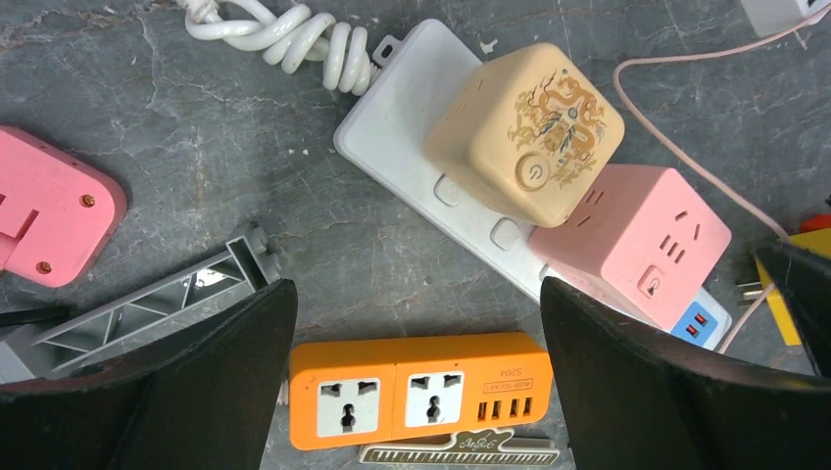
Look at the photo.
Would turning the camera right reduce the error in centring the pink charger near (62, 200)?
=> no
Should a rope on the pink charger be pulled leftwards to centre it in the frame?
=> no
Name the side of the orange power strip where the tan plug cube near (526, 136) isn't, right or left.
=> left
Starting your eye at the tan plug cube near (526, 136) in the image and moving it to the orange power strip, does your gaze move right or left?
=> left
